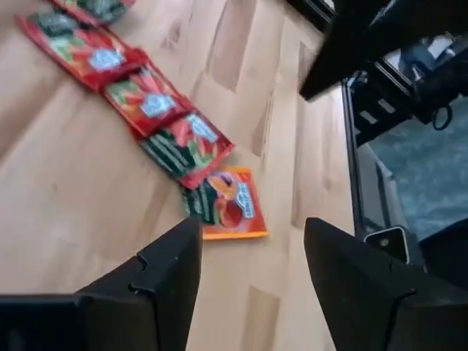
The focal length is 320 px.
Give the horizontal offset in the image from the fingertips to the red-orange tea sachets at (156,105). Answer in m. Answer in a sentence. To line the gripper up with the red-orange tea sachets at (156,105), it needs to move 0.073 metres left.
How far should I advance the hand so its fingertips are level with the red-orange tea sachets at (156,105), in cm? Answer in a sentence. Ignoring sideways offset, the red-orange tea sachets at (156,105) is ahead of the fingertips along the gripper's pointing direction by 16.8 centimetres.
